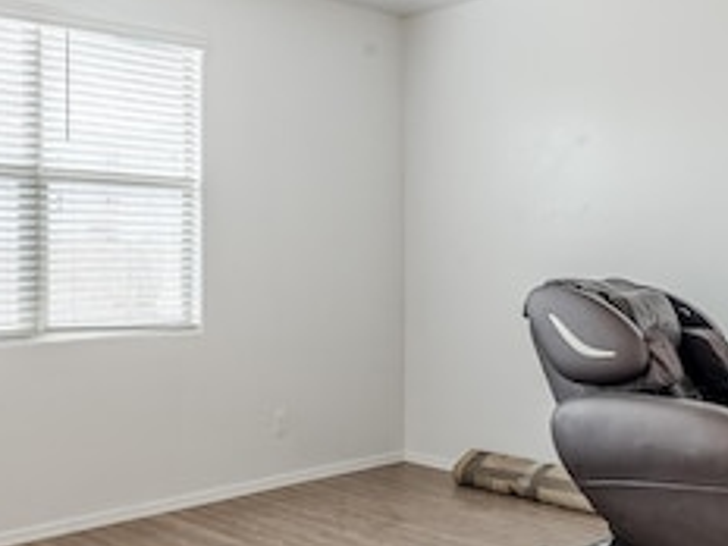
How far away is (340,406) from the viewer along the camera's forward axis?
5355 millimetres

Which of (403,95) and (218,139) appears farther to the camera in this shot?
(403,95)

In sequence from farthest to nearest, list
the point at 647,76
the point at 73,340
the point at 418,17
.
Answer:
the point at 418,17
the point at 647,76
the point at 73,340

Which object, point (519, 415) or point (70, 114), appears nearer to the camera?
point (70, 114)

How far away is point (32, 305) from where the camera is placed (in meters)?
3.94

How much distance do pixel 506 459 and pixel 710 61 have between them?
7.12 ft

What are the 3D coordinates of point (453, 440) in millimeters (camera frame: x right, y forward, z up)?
(475, 5512, -954)

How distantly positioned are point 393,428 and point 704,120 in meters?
2.39

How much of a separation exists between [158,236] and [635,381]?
7.30 ft

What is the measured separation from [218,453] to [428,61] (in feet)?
8.48

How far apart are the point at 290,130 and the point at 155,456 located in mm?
1862

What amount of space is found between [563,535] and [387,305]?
5.86ft

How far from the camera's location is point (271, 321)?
495 cm

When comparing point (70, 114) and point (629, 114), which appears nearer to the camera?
point (70, 114)

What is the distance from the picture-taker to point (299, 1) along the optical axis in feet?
16.7

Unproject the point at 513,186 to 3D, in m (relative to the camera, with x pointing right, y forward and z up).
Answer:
(0.77, 5.28, 0.47)

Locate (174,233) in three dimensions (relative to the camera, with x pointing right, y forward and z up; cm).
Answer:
(-94, 453, 19)

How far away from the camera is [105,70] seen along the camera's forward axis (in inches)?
165

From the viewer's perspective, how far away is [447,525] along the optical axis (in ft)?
14.4

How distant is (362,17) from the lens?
5.47 meters

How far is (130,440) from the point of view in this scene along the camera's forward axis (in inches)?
168

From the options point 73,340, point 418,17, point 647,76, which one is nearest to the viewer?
point 73,340

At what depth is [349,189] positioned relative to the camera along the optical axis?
539 centimetres
